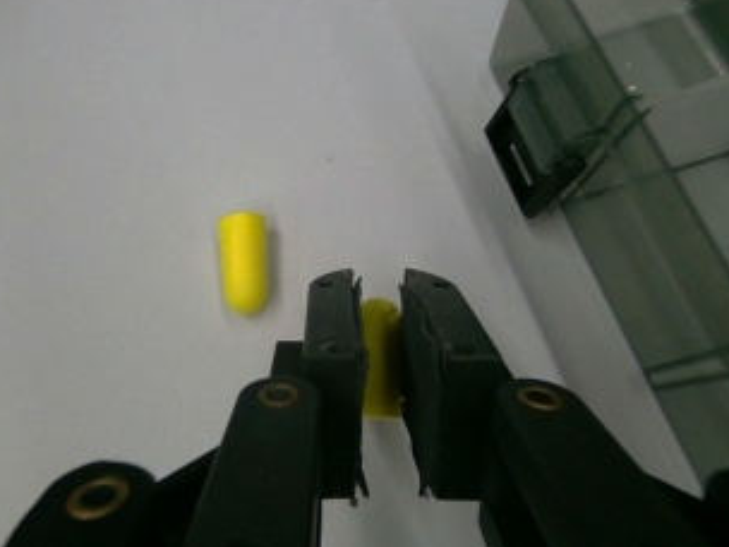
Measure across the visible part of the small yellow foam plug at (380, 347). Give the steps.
Physical span ≈ 2.1 cm
Edges: (379, 298), (382, 418)
Span in the image = sqrt((382 - 379)^2 + (418 - 298)^2) = 120 px
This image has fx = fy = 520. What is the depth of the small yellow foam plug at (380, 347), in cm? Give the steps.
Distance = focal length * physical span / span in the image = 520 * 2.1 / 120 = 9.1 cm
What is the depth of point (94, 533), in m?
0.049
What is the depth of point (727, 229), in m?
0.132
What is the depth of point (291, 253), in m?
0.138
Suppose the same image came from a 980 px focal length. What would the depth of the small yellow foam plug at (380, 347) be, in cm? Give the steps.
Distance = focal length * physical span / span in the image = 980 * 2.1 / 120 = 17.1 cm
